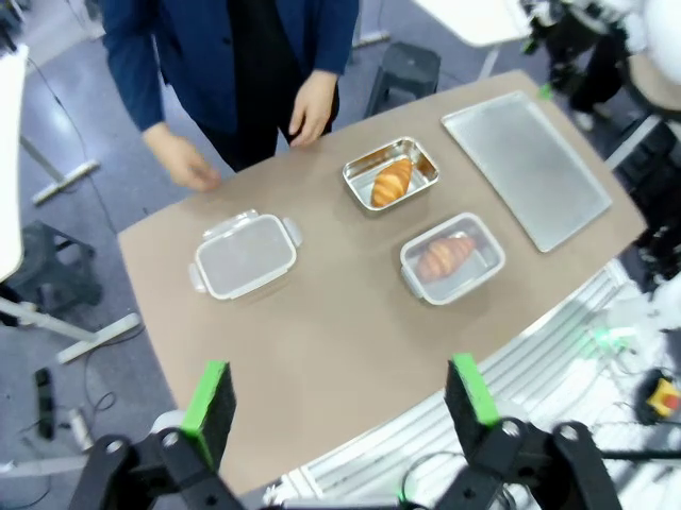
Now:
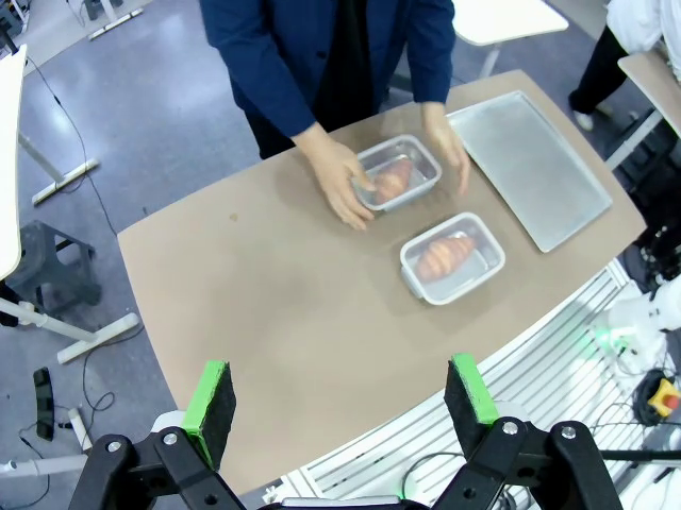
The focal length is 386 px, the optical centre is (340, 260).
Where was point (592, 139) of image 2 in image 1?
[591, 140]
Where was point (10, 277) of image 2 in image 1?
[11, 278]
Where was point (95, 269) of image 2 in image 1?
[95, 269]
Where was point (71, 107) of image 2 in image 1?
[72, 108]
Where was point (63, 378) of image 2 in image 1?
[64, 378]
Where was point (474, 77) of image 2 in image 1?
[473, 77]
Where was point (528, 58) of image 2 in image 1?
[527, 59]
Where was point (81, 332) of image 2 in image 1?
[82, 332]
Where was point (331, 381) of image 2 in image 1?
[331, 381]
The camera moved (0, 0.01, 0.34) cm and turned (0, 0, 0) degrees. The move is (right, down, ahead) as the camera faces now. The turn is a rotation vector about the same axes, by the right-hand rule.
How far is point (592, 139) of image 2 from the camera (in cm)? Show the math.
Same point in image 1: (591, 140)
Lens distortion: too large to triangulate
Depth by eye ≈ 206.0 cm
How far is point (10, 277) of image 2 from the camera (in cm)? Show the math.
Same point in image 1: (11, 278)
Lens distortion: too large to triangulate
Depth by eye ≈ 112.4 cm
